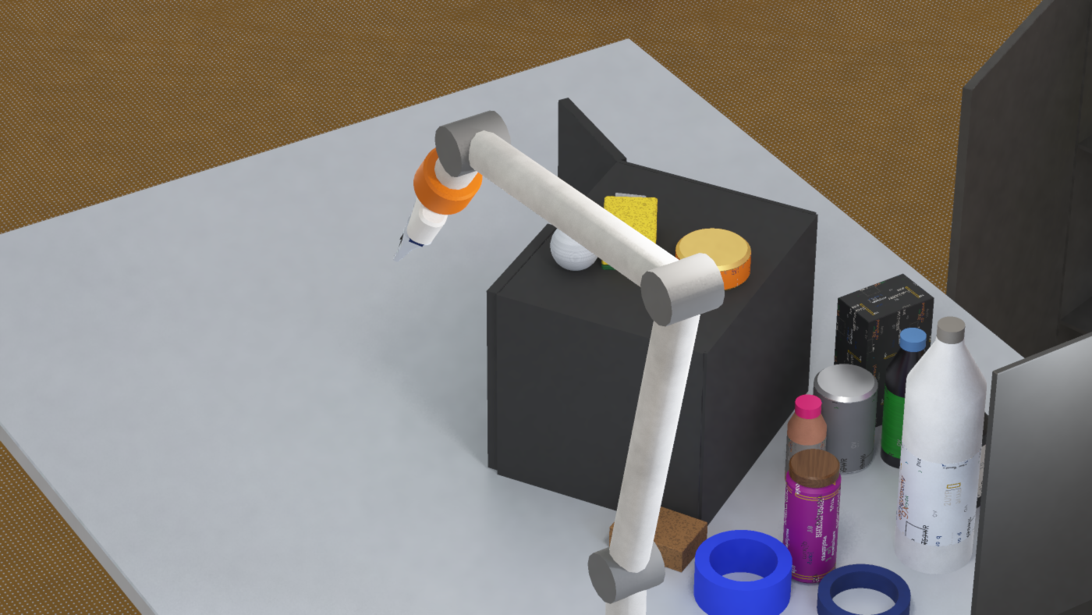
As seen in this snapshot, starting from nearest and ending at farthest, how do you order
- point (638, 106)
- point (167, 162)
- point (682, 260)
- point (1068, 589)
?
point (682, 260) < point (1068, 589) < point (638, 106) < point (167, 162)

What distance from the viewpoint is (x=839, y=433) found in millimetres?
4192

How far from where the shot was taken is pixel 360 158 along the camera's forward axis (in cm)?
478.9

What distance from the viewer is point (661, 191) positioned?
4.259m

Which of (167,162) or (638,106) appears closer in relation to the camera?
(638,106)

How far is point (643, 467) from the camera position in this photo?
3.635 metres

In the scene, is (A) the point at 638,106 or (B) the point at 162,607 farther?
(A) the point at 638,106

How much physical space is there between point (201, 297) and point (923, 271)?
2.004m

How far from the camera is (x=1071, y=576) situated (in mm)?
3845

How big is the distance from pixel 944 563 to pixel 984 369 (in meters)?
0.403

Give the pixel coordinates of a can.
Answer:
[721,251]

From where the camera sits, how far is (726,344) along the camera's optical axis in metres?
4.042

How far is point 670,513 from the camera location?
13.509ft

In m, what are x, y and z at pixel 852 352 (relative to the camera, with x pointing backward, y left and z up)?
(-4.255, -0.358, -0.053)

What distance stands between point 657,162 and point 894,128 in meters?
1.880

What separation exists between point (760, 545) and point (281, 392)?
657mm

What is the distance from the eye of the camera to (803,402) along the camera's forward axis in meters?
4.158

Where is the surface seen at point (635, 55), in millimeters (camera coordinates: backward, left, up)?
(-5009, -123, 347)

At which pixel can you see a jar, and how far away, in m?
[812, 513], 3.999 m
